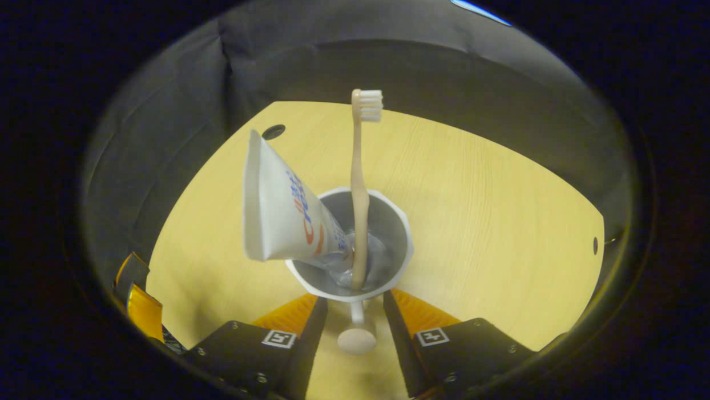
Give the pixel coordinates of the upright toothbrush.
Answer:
(359, 190)

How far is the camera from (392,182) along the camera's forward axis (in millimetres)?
274

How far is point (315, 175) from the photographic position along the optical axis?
29.4 cm

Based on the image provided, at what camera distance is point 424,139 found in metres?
0.316

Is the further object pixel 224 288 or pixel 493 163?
pixel 493 163

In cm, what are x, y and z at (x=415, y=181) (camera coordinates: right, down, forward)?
(9.4, -3.3, 27.1)

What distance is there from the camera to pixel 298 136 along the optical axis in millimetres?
355

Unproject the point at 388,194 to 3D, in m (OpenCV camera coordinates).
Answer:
(0.049, -0.010, 0.265)

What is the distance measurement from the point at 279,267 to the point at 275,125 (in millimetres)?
373

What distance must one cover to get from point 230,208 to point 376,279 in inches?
11.11

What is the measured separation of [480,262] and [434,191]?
0.140 meters

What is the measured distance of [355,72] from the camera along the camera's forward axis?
0.910 feet

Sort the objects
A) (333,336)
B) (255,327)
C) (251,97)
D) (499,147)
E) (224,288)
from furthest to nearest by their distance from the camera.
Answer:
(251,97) → (499,147) → (224,288) → (333,336) → (255,327)

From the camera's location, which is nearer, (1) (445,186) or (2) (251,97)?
(1) (445,186)

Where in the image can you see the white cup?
(390, 224)

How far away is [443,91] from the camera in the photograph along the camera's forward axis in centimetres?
24.0

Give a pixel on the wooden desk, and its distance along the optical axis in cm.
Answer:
[476,213], 23.3 cm

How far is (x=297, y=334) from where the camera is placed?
7.0cm

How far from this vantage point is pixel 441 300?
0.589 feet

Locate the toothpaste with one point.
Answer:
(276,216)

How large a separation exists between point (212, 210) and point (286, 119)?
303mm
